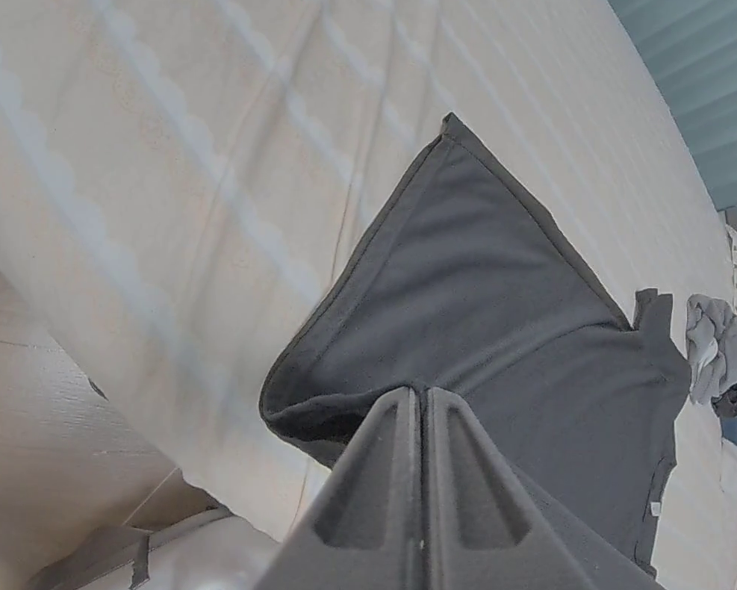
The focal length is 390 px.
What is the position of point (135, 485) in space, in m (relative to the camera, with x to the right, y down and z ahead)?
(-0.349, 0.299, 0.536)

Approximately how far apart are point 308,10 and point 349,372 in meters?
0.266

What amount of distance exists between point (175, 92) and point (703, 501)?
105.7 centimetres

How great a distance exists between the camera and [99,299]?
0.183 metres

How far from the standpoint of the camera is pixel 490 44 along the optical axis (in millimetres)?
383

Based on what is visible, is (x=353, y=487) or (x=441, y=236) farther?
(x=441, y=236)

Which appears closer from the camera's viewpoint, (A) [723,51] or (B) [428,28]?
(B) [428,28]

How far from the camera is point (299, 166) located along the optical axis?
241 mm

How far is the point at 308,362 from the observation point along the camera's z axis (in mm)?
231

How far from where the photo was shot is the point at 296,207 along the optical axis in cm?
23.8

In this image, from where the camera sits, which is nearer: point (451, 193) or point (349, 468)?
point (349, 468)

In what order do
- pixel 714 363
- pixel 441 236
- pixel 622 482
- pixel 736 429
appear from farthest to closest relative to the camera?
pixel 736 429 → pixel 714 363 → pixel 622 482 → pixel 441 236

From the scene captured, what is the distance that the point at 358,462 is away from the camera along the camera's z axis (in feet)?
0.251

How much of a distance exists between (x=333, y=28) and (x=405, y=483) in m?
0.313

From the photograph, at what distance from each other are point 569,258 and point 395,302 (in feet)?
0.785

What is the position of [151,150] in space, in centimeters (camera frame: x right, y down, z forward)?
(-12.3, -7.4, 19.2)

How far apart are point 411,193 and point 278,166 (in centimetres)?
10.4

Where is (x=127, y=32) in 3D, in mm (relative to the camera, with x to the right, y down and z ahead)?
(-153, -147, 181)

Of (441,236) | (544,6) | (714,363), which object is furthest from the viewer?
(714,363)

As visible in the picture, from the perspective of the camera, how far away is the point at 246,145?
220mm

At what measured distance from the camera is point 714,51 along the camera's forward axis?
896 millimetres

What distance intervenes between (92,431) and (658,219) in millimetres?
1028

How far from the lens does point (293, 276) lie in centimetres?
23.5
